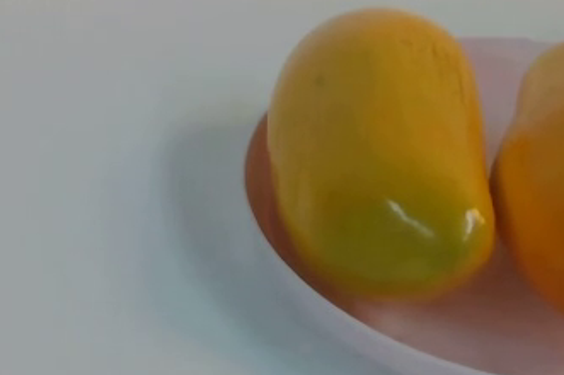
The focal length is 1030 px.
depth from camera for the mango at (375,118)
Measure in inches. 11.3 in.
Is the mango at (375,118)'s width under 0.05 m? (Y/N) N.
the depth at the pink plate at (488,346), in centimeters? 29.4 cm.
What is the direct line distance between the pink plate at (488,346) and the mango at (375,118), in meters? 0.072 m.
